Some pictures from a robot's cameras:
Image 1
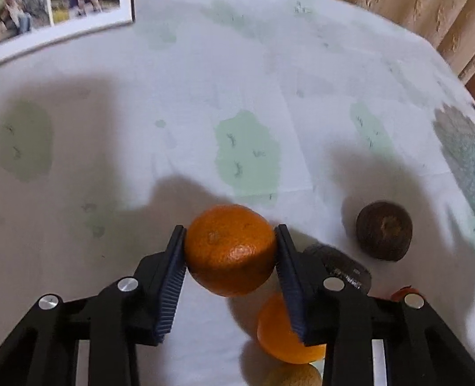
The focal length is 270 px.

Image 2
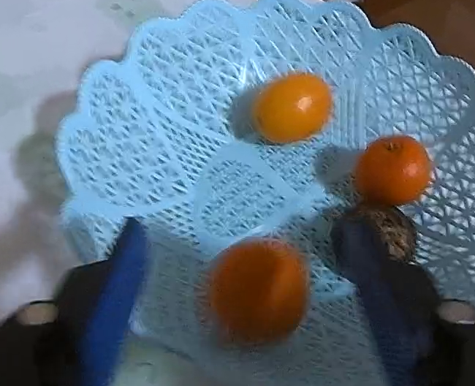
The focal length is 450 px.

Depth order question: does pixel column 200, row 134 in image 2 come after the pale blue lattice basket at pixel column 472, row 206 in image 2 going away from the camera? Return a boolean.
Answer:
True
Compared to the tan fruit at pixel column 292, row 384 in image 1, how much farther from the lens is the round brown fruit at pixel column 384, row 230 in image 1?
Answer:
About 0.051 meters
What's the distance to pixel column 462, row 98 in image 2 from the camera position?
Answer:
About 0.219 meters
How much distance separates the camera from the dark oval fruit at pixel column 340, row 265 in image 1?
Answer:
About 0.117 meters
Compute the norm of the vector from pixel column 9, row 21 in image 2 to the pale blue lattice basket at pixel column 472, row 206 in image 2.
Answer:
About 0.338 meters
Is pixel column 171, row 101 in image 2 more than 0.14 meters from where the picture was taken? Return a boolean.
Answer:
True
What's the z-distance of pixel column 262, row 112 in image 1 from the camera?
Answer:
About 0.196 meters
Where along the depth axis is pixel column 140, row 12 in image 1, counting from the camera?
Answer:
About 0.227 meters
